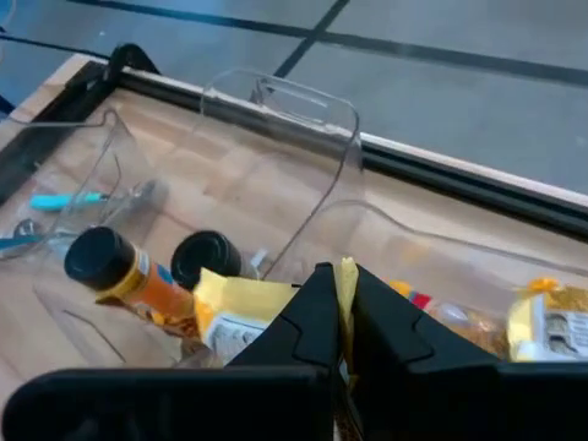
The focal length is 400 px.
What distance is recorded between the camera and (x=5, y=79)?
2.84 meters

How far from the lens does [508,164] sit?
4.360 feet

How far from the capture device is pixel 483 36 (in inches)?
66.59

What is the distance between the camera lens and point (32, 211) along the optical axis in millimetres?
536

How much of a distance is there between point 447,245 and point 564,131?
1.33m

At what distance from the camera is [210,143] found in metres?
0.49

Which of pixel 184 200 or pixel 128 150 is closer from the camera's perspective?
pixel 184 200

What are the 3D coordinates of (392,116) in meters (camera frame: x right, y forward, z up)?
(0.400, 1.596, 0.419)

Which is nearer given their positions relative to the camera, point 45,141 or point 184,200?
point 184,200

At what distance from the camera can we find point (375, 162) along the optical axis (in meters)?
0.39

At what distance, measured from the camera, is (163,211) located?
459mm

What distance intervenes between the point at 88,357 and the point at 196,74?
200.0 centimetres

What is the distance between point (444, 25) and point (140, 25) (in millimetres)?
1952

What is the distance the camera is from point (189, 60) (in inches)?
87.71

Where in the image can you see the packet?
(240, 314)

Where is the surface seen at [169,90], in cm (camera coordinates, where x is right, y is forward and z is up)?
(-17.5, 56.8, 18.5)

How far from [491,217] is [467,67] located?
1.54 metres

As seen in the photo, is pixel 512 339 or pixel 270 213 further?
pixel 270 213
